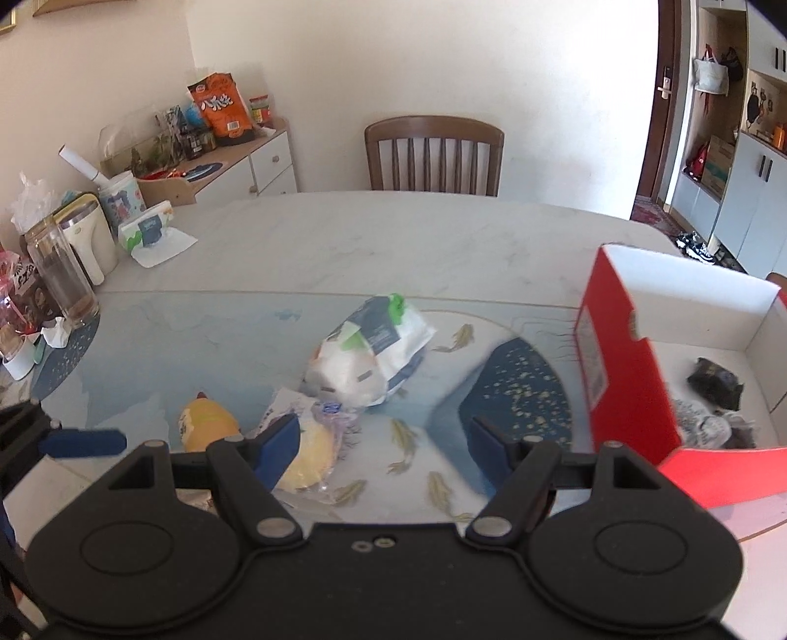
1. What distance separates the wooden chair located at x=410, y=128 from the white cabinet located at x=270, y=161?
Between the wooden chair located at x=410, y=128 and the white cabinet located at x=270, y=161, the distance is 18.2 inches.
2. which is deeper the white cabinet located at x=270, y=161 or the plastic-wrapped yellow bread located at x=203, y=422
For the white cabinet located at x=270, y=161 versus the plastic-wrapped yellow bread located at x=203, y=422, the deeper object is the white cabinet.
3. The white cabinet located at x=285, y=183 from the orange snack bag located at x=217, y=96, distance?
A string stretched from the white cabinet located at x=285, y=183 to the orange snack bag located at x=217, y=96 would measure 16.2 inches.
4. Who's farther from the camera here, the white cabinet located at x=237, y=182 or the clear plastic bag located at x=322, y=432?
Of the white cabinet located at x=237, y=182 and the clear plastic bag located at x=322, y=432, the more distant from the viewpoint is the white cabinet.
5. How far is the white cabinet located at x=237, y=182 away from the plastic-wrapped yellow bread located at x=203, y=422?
Measured point to point, the white cabinet located at x=237, y=182 and the plastic-wrapped yellow bread located at x=203, y=422 are 33.2 inches apart.
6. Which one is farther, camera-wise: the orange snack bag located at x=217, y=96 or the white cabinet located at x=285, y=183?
From the camera's viewpoint, the farther of the orange snack bag located at x=217, y=96 and the white cabinet located at x=285, y=183 is the white cabinet.
